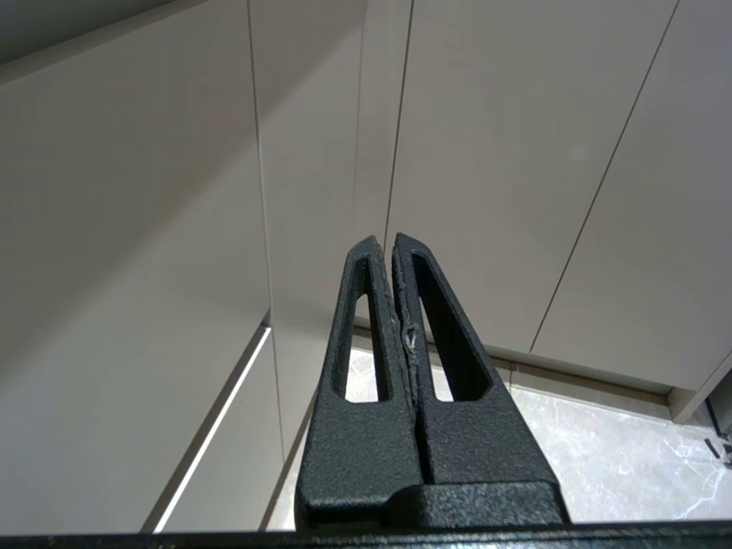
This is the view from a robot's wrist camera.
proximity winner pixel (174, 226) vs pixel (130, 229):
Pixel (130, 229).
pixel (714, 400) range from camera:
1029 mm.
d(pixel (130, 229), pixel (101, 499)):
171 mm.
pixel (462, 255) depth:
900 mm.
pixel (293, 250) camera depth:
564 mm.
